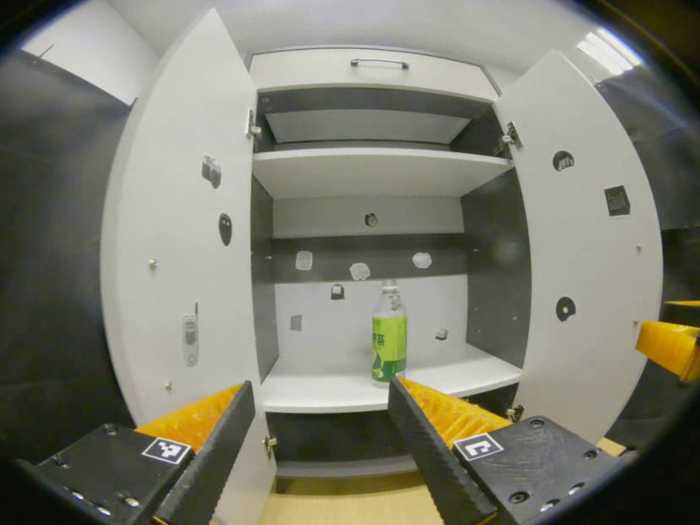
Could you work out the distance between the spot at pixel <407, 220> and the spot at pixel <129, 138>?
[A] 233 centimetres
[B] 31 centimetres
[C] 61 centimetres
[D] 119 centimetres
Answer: C
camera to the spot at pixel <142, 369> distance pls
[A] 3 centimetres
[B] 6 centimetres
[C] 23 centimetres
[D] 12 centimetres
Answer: D
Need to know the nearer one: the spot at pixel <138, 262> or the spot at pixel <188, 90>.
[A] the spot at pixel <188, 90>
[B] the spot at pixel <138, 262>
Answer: B
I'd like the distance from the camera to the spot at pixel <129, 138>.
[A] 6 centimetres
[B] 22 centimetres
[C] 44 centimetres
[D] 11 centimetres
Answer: D
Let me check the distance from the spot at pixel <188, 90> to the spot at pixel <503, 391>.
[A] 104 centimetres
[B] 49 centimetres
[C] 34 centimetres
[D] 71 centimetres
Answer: D
